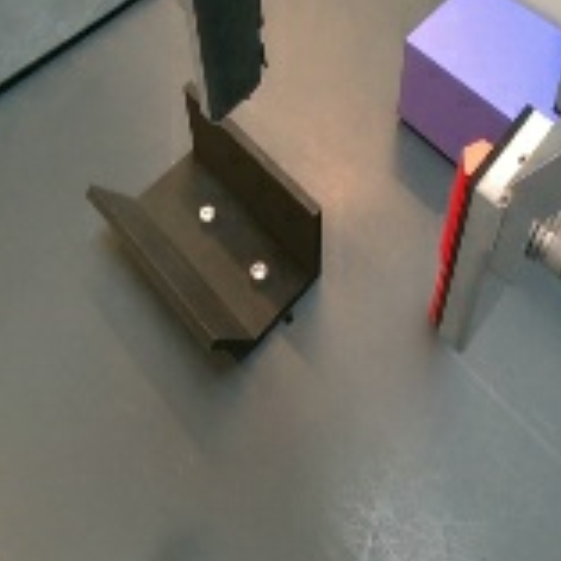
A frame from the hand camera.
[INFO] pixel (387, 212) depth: 0.378 metres
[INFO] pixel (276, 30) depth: 0.468 metres
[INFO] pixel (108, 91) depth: 0.443 metres
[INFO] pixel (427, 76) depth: 0.373 metres
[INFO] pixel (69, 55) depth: 0.466 metres
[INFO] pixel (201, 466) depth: 0.305 metres
